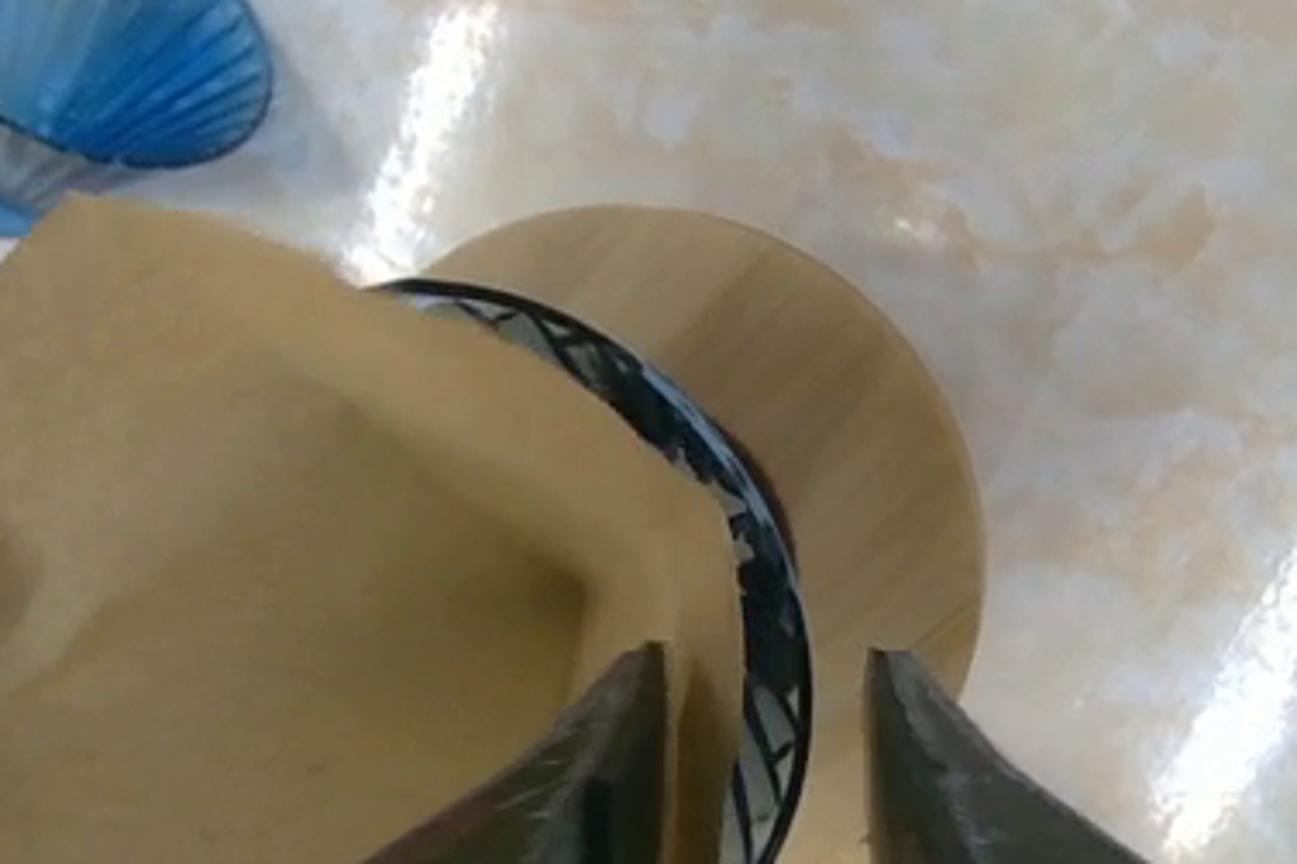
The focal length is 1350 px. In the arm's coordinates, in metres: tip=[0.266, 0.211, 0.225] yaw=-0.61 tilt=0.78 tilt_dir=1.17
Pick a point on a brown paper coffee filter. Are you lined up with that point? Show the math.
Brown paper coffee filter: at (307, 545)
Spot straight below the gripper: (798, 644)
Error right in the picture ≈ -0.051 m
Error up in the picture ≈ 0.014 m
Picture right, in the arm's axes = (cos(yaw), sin(yaw)) = (cos(-0.61), sin(-0.61)) = (0.820, -0.573)
Picture up, in the arm's axes = (-sin(yaw), cos(yaw)) = (0.573, 0.820)
Move = error right * picture right + error up * picture up = -0.051 * (0.820, -0.573) + 0.014 * (0.573, 0.820) = (-0.034, 0.041) m
Target = tip + move = (0.266, 0.211) + (-0.034, 0.041) = (0.232, 0.252) m
Distance to move = sqrt((-0.034)^2 + 0.041^2) = 0.053 m
Lined up (within 0.02 m)? 0.053 >= 0.02, so no
